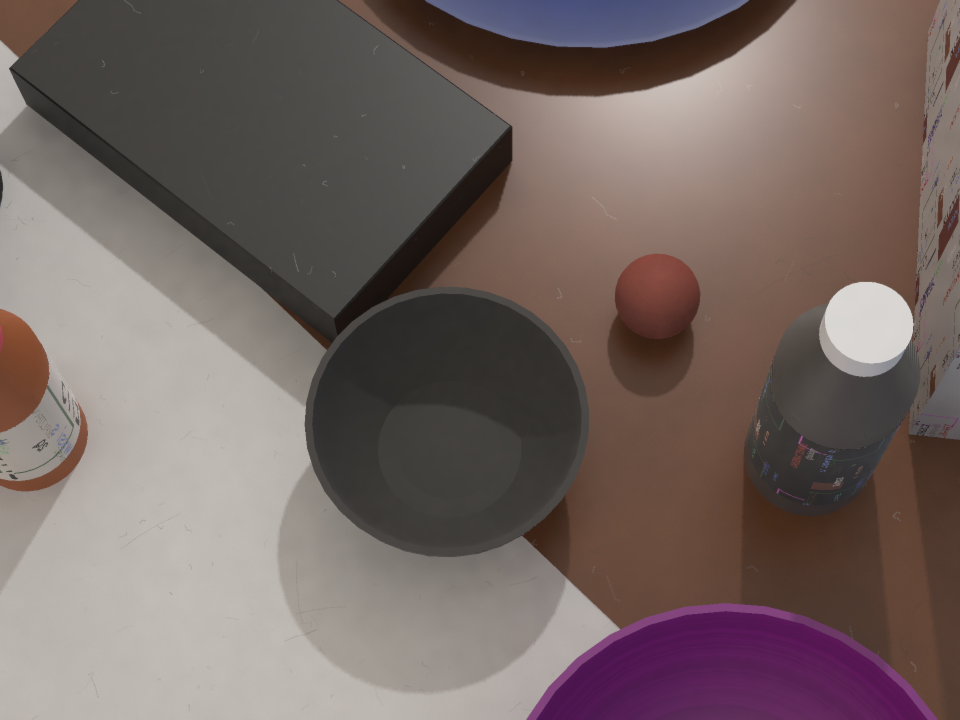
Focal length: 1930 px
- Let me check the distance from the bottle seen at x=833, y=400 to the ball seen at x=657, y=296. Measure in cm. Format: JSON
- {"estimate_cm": 12.3}
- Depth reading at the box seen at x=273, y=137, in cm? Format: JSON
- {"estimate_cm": 80.9}
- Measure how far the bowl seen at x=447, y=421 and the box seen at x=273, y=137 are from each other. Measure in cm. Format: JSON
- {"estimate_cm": 14.1}
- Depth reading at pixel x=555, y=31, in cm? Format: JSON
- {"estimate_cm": 84.3}
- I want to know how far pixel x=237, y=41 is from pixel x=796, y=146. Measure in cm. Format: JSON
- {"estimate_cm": 24.7}
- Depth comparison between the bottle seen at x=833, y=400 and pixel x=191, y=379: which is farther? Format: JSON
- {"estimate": "pixel x=191, y=379"}
